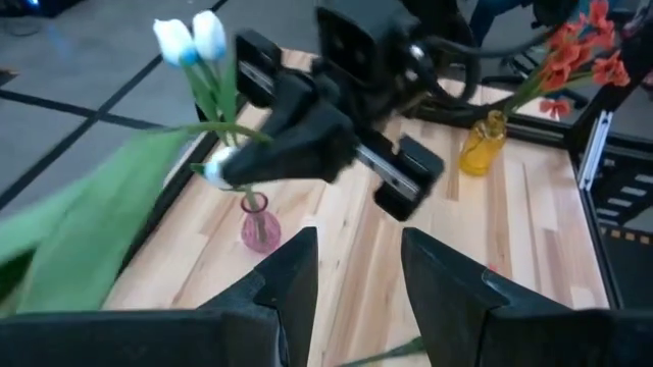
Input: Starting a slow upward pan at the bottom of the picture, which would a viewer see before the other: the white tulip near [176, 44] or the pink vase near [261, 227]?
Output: The pink vase
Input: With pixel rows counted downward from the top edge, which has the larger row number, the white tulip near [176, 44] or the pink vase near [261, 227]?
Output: The pink vase
